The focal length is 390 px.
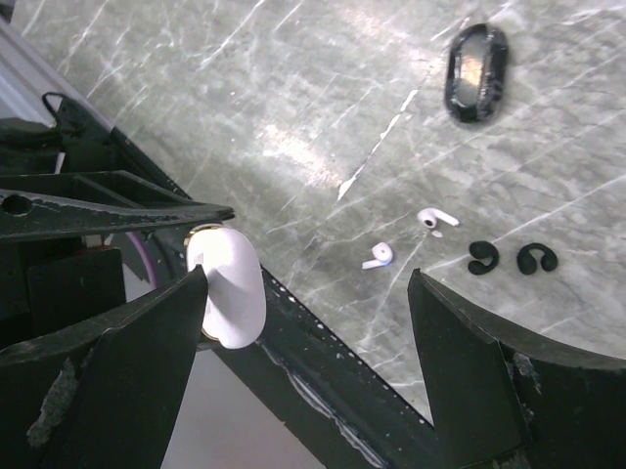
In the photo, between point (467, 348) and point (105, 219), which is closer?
point (467, 348)

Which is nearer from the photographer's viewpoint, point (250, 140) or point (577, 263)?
point (577, 263)

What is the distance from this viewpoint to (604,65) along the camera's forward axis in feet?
0.831

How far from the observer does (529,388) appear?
0.205 ft

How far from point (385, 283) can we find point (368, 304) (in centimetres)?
2.6

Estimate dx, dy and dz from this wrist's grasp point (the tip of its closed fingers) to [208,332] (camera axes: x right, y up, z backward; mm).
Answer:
(-43, -26, -19)

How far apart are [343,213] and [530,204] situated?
0.148 meters

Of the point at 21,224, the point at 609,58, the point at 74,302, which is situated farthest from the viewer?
the point at 609,58

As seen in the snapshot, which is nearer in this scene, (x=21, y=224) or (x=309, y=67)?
(x=21, y=224)

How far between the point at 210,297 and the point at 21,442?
0.314ft

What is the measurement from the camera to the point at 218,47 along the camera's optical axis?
1.227 ft

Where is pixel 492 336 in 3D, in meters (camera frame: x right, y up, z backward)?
(0.038, -0.023, -0.084)

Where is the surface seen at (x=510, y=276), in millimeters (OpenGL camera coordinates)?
(146, -33, -294)

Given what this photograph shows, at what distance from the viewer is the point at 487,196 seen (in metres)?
0.293

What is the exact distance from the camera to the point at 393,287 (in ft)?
1.091

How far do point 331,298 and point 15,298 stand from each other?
0.793ft

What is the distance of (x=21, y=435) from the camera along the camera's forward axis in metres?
0.061

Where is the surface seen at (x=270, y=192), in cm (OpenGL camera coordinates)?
(-4.8, 3.8, -37.1)

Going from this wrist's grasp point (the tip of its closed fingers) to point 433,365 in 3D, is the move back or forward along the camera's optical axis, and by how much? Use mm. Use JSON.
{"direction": "back", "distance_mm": 34}

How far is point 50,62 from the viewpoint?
478 millimetres

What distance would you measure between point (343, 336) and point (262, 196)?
154 millimetres

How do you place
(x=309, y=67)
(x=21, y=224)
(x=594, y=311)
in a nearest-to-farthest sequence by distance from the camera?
(x=21, y=224), (x=594, y=311), (x=309, y=67)

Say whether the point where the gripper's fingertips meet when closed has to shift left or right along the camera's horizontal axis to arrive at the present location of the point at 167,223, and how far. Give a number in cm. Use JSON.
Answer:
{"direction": "left", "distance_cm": 6.0}

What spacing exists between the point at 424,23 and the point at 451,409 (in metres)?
0.289

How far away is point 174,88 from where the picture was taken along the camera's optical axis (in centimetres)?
40.3

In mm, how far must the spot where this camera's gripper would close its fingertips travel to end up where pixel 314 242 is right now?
209

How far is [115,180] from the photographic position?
0.648 ft
